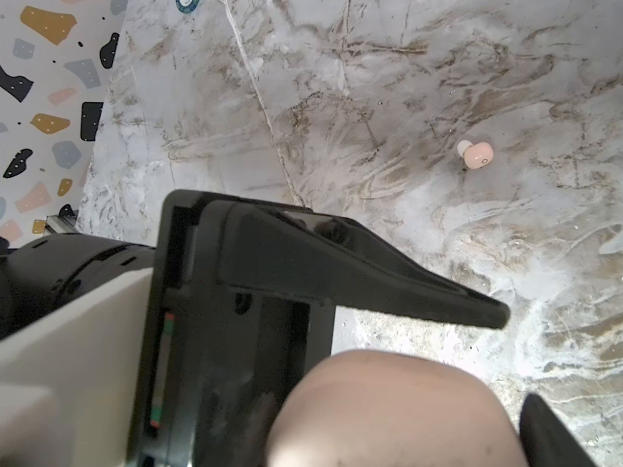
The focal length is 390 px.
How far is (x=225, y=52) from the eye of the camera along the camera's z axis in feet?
1.428

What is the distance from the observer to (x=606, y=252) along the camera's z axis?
217mm

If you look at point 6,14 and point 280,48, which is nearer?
point 280,48

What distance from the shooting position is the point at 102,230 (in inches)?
23.16

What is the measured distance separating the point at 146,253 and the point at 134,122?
416mm

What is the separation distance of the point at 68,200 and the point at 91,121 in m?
0.120

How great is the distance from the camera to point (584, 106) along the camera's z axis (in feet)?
0.722

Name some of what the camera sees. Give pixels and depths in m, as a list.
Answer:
- pink charging case (398, 446): 0.080 m

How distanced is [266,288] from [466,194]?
0.210m

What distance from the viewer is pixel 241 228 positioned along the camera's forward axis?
117 mm

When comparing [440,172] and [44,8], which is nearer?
[440,172]

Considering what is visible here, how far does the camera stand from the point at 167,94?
498 mm

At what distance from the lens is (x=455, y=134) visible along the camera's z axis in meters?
0.278

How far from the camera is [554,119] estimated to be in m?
0.233

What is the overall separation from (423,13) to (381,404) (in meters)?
0.298

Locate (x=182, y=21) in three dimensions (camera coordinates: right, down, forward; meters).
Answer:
(-0.146, -0.235, 0.479)

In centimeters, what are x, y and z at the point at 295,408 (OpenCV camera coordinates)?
(-0.2, 3.6, 9.2)

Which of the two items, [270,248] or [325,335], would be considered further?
[325,335]
